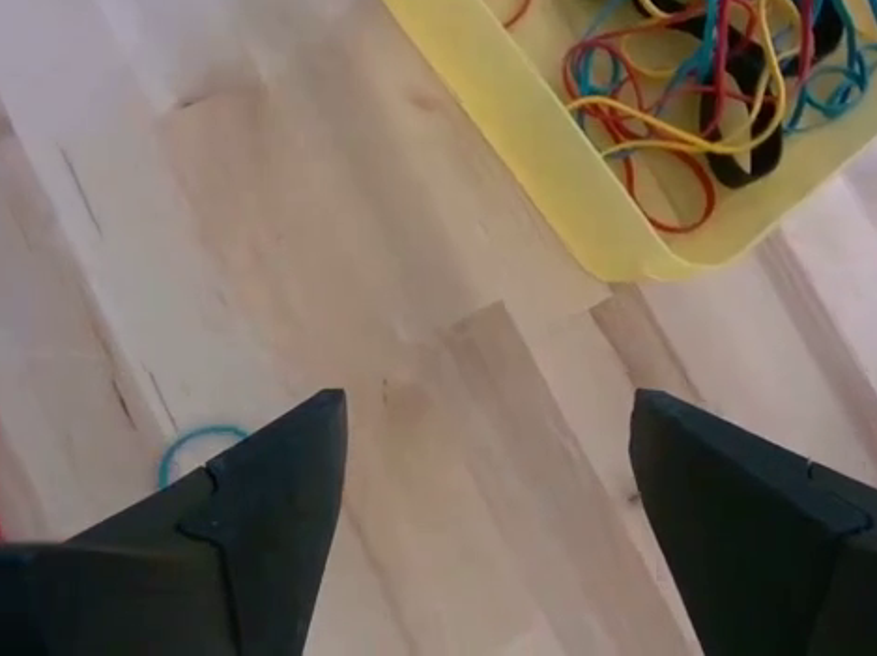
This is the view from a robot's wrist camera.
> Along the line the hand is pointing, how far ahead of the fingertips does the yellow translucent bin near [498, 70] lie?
About 125 millimeters, forward only.
